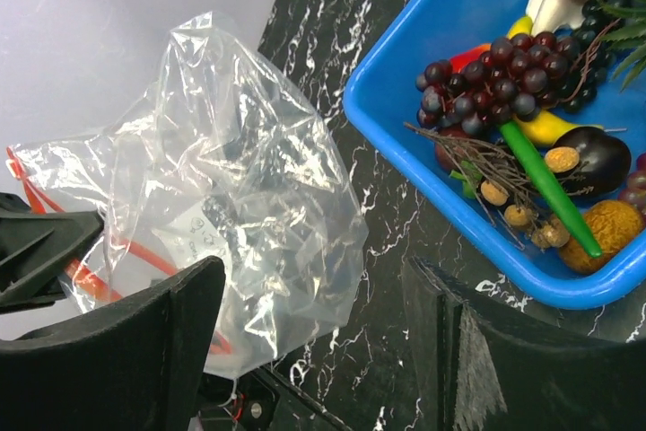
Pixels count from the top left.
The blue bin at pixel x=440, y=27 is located 353mm from the end effector's fingertips.
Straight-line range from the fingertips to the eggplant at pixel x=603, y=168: 277mm.
